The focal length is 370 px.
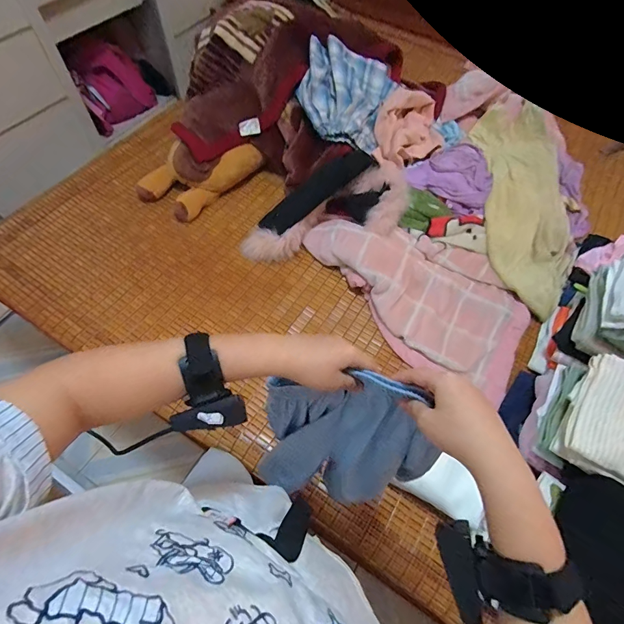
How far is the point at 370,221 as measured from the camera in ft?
3.394

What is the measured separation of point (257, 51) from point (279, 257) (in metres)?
0.697

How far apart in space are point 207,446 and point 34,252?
750 mm

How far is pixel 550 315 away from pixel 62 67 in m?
2.142

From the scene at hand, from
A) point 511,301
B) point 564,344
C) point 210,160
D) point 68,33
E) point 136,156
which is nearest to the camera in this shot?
point 564,344

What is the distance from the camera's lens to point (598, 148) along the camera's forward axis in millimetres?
1471

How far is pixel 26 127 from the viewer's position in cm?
161.8

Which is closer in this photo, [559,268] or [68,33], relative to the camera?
[559,268]

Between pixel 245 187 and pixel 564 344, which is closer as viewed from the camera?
pixel 564 344

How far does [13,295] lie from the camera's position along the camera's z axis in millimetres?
975

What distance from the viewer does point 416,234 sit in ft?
3.571

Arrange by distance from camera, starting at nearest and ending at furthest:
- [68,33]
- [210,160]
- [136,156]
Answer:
[210,160]
[136,156]
[68,33]

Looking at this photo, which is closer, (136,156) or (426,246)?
(426,246)

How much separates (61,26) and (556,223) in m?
2.157

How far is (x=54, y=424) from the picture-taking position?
1.003 feet

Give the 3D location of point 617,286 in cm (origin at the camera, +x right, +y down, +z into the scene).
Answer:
(65.2, -5.3, 79.6)

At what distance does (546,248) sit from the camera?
1.104 meters

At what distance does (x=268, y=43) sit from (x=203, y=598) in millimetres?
1405

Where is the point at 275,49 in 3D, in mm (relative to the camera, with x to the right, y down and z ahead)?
(-116, -829, 1179)

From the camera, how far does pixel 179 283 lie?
1.027m

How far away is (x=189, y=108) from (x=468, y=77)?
1.026 metres

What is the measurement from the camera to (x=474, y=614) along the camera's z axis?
1.016ft

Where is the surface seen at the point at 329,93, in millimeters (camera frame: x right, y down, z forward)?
(57, -697, 1195)
